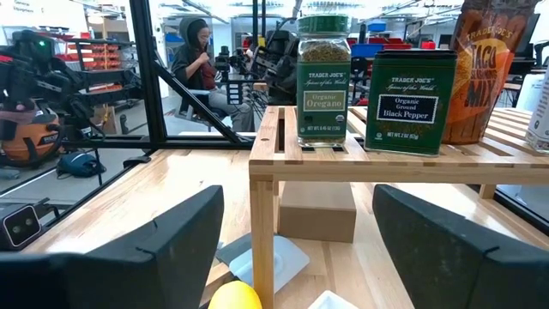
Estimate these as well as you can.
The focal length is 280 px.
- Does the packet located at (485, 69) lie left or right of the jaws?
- I'd say right.
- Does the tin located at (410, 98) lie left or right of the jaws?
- I'd say right.
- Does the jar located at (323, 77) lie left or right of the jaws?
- I'd say right.
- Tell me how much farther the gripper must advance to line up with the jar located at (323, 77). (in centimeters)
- The jar located at (323, 77): 13.5 centimeters.
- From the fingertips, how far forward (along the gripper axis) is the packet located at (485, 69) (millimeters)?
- About 155 millimeters, forward only.
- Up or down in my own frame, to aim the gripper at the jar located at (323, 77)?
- Go up.
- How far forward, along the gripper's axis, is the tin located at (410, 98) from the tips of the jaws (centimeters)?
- 12.9 centimeters along the approach axis.
